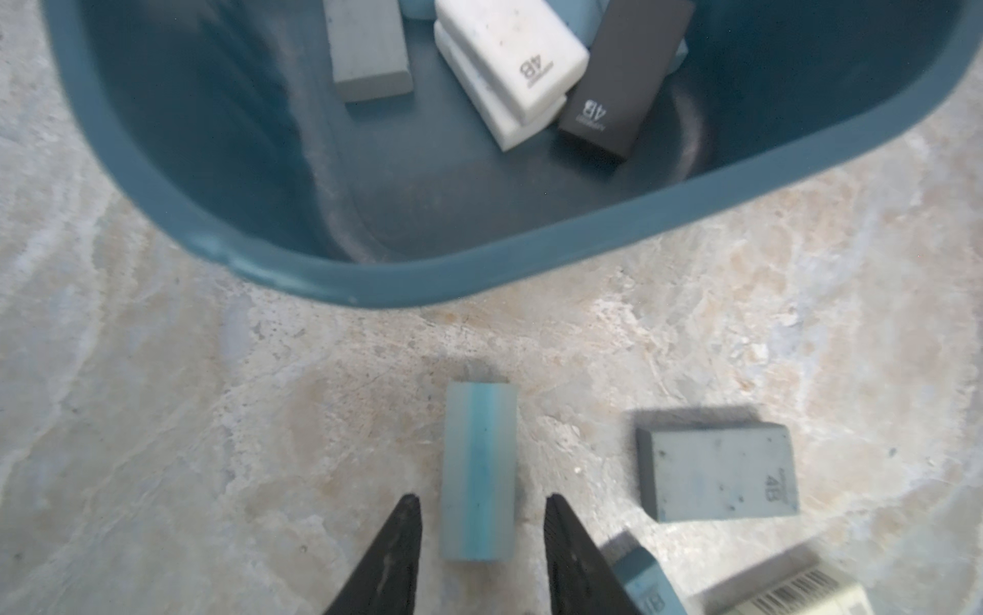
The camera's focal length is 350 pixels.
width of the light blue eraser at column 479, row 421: 2 centimeters.
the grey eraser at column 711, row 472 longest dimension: 5 centimeters.
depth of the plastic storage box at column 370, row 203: 11 centimeters.
